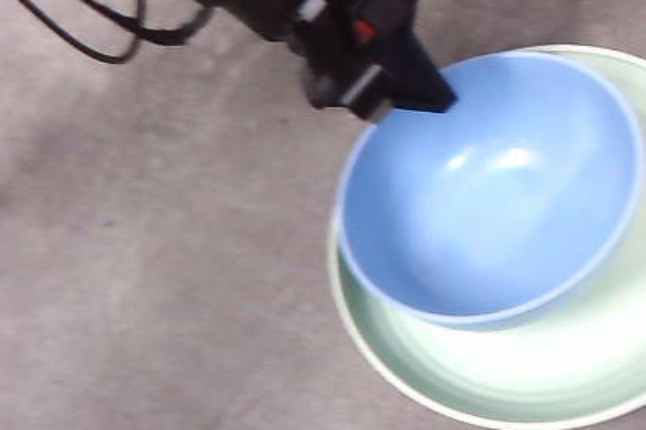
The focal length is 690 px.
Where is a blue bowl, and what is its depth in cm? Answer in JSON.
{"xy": [479, 208], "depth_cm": 35.5}
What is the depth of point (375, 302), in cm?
35.5
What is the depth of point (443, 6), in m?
0.423
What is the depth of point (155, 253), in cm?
40.6
